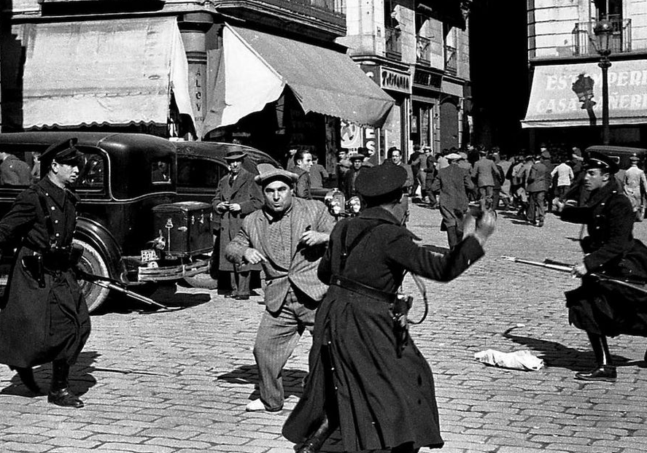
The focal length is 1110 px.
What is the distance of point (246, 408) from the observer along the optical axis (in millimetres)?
7130

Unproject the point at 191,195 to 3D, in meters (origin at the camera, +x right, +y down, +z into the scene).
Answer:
(-1.79, -0.43, 15.11)

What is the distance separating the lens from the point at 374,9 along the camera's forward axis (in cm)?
3208

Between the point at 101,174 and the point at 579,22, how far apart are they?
2499 centimetres

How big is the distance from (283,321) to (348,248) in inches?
67.5

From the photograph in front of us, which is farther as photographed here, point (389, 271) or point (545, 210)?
point (545, 210)

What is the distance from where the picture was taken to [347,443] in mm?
5081

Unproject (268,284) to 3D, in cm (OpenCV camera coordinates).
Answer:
(-35, 36, 702)

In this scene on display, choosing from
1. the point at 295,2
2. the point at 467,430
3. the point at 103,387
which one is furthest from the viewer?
the point at 295,2

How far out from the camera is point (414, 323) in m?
5.68

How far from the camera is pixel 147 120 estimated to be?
21.5m

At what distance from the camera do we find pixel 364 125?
87.1 ft

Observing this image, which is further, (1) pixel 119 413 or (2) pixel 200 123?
(2) pixel 200 123

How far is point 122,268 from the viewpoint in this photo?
11.4 m

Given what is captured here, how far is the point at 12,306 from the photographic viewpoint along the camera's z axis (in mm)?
7243

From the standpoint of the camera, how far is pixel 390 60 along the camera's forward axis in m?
32.8

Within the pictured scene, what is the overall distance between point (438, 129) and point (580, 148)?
6.79 meters

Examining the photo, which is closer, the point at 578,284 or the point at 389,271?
the point at 389,271

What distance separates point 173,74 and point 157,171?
32.3 feet

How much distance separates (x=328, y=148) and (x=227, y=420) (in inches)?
960

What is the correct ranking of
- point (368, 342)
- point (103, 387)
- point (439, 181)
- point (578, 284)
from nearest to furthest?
point (368, 342)
point (103, 387)
point (578, 284)
point (439, 181)

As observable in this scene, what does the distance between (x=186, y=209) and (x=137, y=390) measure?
15.2 feet

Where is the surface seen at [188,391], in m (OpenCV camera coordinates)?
(-0.93, 1.14, 7.75)
